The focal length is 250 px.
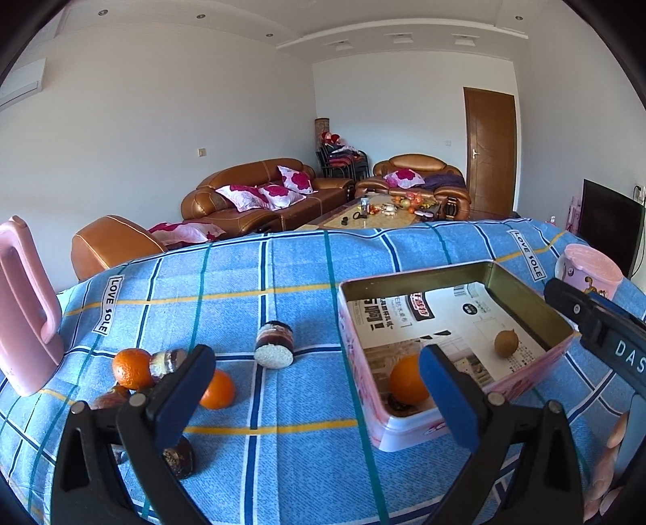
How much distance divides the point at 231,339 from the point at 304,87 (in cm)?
457.7

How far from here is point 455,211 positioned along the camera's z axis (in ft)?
8.70

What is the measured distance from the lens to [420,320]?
0.24m

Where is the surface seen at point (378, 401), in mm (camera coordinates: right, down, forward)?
(35, 69, 121)

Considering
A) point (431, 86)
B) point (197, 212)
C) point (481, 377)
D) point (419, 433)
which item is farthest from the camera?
point (431, 86)

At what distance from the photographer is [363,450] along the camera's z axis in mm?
134

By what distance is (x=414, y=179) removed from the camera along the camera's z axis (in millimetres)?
2953

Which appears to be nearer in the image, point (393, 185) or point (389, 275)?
point (389, 275)

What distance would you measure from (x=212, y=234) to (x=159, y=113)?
5.293 feet

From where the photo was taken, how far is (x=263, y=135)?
9.637ft

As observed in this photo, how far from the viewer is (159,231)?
1179mm

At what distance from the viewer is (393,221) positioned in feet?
5.06

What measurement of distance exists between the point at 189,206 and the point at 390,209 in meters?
1.84

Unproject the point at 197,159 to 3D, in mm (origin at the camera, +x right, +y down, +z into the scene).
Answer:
(-1264, -1245, 2204)

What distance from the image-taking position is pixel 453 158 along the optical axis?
3.20 metres

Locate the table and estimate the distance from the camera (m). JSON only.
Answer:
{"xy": [283, 283], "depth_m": 0.279}

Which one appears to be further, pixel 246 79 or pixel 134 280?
pixel 246 79

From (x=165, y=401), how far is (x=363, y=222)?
158.1 centimetres
